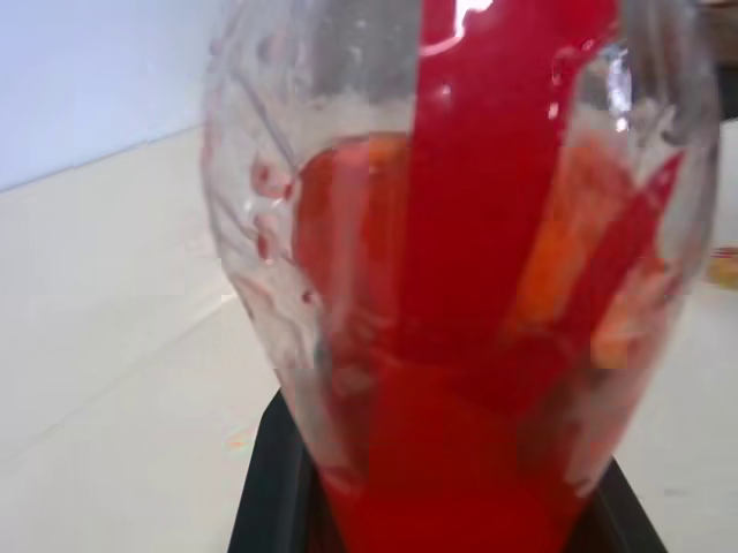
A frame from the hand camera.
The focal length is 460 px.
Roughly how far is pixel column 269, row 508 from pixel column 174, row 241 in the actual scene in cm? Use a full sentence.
The actual distance between pixel column 269, row 508 and pixel column 174, row 241 is close to 33.0 centimeters.
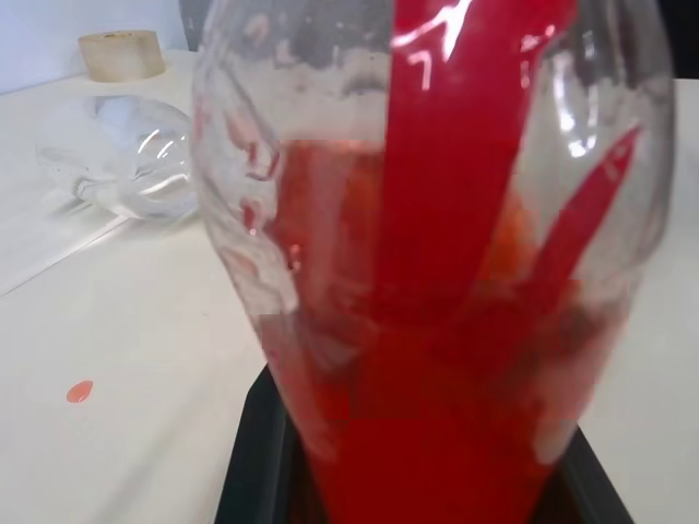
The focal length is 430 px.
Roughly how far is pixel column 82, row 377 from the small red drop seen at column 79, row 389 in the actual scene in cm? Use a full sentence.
The actual distance between pixel column 82, row 377 and the small red drop seen at column 79, row 389 is close to 0.6 centimeters.
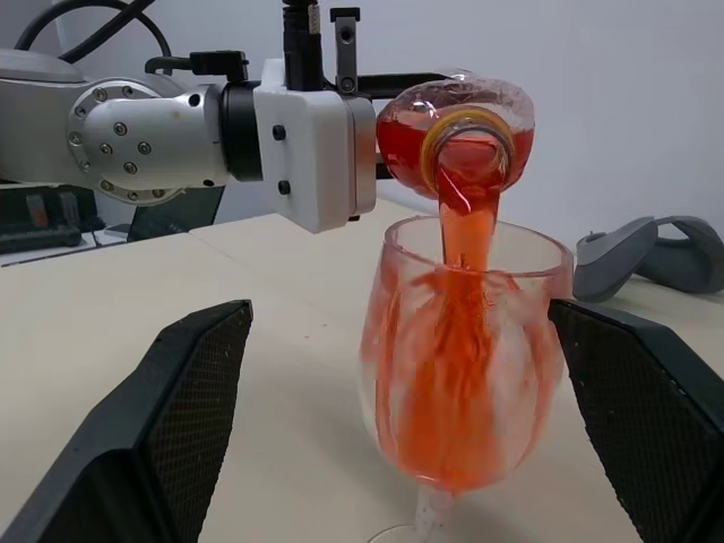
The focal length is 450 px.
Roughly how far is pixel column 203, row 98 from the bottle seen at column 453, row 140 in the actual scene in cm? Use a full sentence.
The actual distance between pixel column 203, row 98 and the bottle seen at column 453, row 140 is close to 12.1 centimeters.
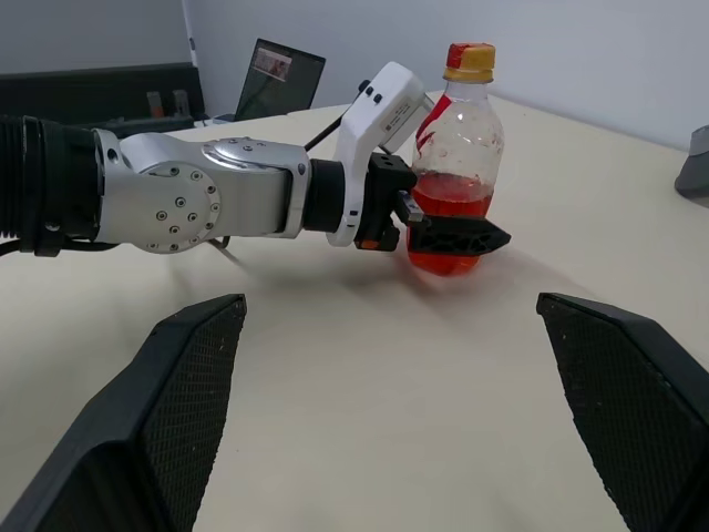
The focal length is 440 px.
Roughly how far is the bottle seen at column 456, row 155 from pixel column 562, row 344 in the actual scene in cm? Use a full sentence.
The actual distance between the bottle seen at column 456, row 155 and pixel column 562, row 344 is close to 21.1 centimeters.
